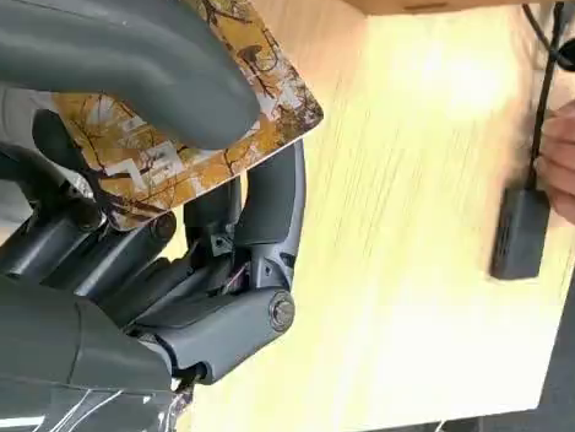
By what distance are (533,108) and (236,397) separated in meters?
0.309

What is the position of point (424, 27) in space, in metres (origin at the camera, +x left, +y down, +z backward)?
(-0.084, -0.116, -0.327)

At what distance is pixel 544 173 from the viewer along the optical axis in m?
0.406

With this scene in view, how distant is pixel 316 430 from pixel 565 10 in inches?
13.49

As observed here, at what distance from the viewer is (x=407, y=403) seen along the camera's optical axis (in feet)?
1.273

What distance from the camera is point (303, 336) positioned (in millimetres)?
315

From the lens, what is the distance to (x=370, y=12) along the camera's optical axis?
290 millimetres

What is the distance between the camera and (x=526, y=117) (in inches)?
16.33

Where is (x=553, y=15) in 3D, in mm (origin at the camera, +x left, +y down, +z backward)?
(-195, -148, -396)

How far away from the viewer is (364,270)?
0.339 m

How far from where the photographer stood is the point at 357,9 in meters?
0.291

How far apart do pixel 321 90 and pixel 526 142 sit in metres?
0.214

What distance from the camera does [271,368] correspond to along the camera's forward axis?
304 millimetres

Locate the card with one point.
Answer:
(163,172)
